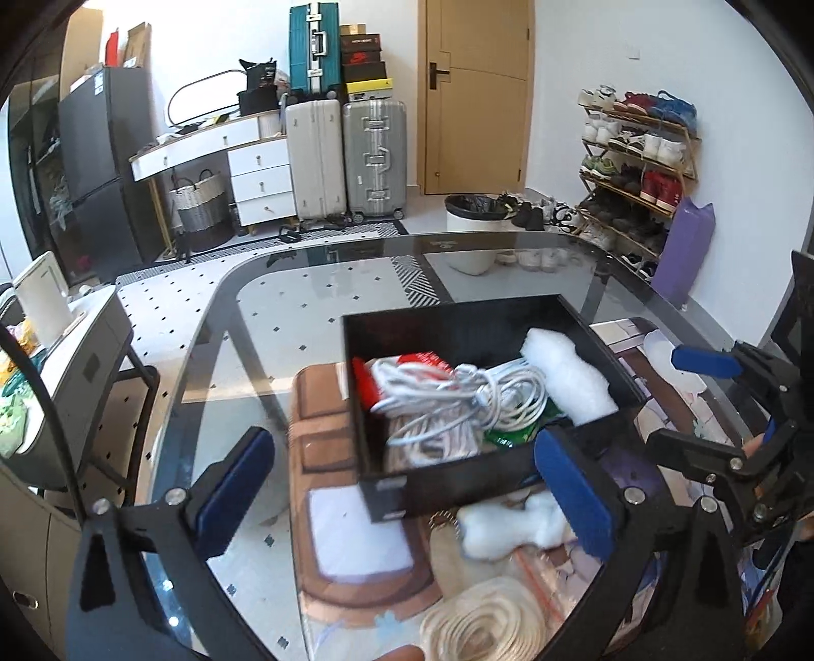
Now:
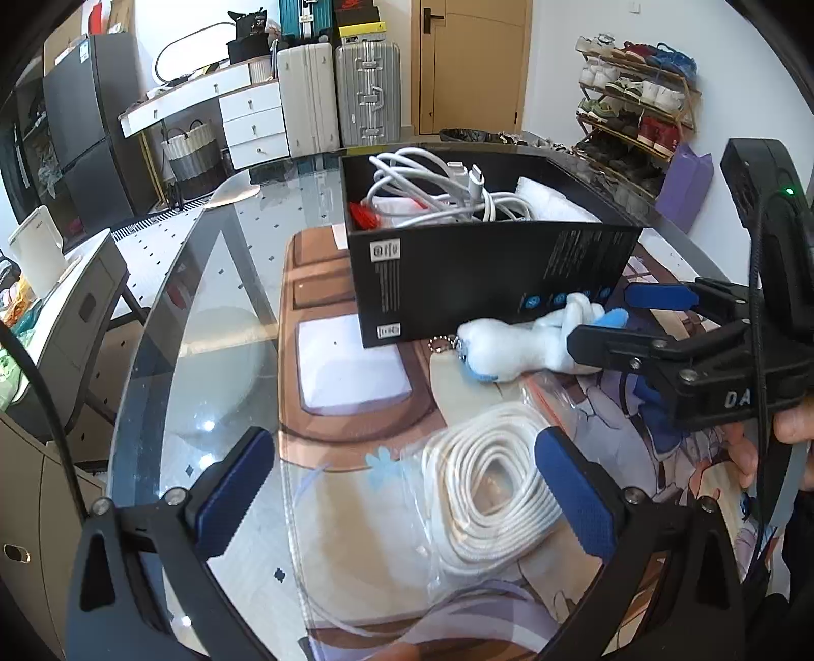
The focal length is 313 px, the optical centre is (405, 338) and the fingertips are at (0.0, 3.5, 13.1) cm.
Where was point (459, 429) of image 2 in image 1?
[452, 607]
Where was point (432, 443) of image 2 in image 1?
[429, 616]
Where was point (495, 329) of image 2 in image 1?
[490, 517]
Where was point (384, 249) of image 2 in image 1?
[392, 482]
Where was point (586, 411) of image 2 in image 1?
[567, 570]
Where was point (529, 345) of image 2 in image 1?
[520, 530]
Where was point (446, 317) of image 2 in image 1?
[448, 499]
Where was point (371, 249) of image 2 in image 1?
[379, 483]
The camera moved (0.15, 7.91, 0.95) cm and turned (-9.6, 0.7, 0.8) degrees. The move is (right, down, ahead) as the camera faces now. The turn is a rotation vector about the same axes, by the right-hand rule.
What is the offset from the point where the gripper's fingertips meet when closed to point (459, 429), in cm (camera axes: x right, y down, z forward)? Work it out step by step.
Match in image 1: (452, 607)
Lens distortion: too large to triangulate
Depth by eye ≈ 12.6 cm
Right of the camera ≈ 2.3 cm
Down from the camera ≈ 3.8 cm
Offset = (right, down, depth) - fingertips = (2.3, 3.8, 12.6) - (0.0, 3.5, 13.1) = (2.3, 0.3, -0.5) cm
Between the fingers? maybe
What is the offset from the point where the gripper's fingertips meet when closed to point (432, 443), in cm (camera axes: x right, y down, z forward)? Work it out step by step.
Match in image 1: (429, 616)
Lens distortion: too large to triangulate
Depth by eye ≈ 12.5 cm
Right of the camera ≈ 1.1 cm
Down from the camera ≈ 4.4 cm
Offset = (right, down, depth) - fingertips = (1.1, 4.4, 12.5) - (0.0, 3.5, 13.1) = (1.1, 0.9, -0.6) cm
Between the fingers? yes
